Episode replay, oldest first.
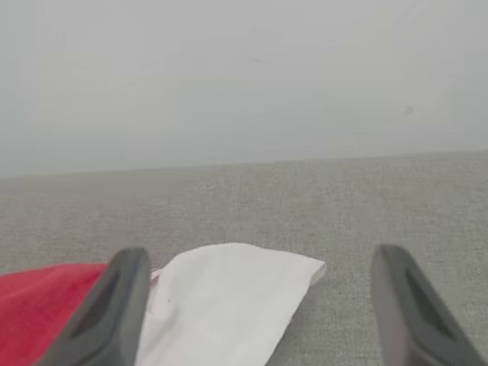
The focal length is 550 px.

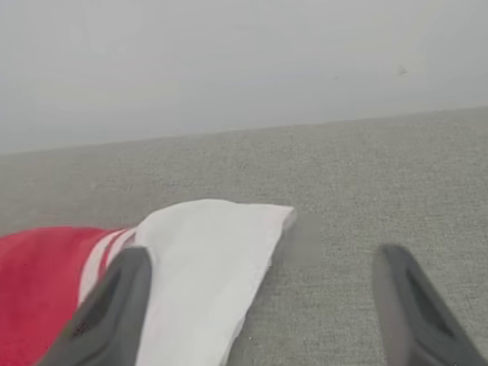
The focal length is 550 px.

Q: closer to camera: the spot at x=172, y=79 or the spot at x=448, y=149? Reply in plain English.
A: The spot at x=448, y=149, by the look of it.
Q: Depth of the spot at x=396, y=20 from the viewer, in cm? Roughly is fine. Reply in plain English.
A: The spot at x=396, y=20 sits about 51cm away.
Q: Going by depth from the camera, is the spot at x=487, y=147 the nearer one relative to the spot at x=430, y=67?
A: Yes
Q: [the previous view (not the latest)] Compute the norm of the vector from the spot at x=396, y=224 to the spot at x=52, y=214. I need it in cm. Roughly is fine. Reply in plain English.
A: It comes to 23cm.
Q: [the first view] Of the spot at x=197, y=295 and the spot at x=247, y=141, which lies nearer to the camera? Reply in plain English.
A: It's the spot at x=197, y=295.
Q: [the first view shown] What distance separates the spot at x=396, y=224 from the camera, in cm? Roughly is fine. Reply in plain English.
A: It's roughly 33cm from the lens.
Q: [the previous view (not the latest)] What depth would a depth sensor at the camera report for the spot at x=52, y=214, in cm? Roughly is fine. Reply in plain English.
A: I'd estimate 38cm.
